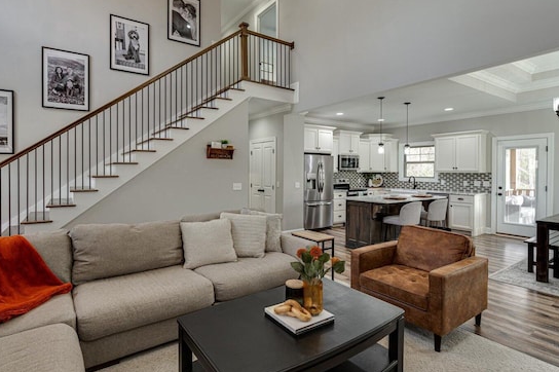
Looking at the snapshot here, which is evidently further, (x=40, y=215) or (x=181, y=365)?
(x=40, y=215)

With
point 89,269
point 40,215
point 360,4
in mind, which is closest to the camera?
point 89,269

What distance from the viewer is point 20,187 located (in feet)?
13.6

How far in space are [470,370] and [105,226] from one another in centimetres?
307

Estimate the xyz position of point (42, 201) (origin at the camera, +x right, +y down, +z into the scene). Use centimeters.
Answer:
(-355, 24, 435)

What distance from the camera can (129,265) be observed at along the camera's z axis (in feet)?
8.55

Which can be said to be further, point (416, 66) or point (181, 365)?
point (416, 66)

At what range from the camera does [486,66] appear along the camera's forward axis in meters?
3.47

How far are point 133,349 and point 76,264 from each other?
854 mm

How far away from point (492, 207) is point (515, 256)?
7.09 feet

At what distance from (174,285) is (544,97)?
7308 mm

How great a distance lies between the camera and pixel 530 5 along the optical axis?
3.12 metres

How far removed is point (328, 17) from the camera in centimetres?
530

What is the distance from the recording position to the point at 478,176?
7304 mm

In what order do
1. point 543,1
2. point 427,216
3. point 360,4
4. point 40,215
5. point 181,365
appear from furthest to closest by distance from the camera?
1. point 427,216
2. point 360,4
3. point 40,215
4. point 543,1
5. point 181,365

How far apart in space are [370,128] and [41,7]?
812 cm

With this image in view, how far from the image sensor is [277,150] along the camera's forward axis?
6.37m

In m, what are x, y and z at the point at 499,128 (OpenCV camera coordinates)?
(4.95, -1.30, 6.92)

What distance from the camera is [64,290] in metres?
2.22

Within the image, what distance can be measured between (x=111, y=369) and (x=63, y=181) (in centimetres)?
352

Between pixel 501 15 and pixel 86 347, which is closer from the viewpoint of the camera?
pixel 86 347

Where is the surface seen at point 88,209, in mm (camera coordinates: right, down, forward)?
(-2563, 307, 3931)

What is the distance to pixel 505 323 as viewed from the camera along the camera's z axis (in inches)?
114
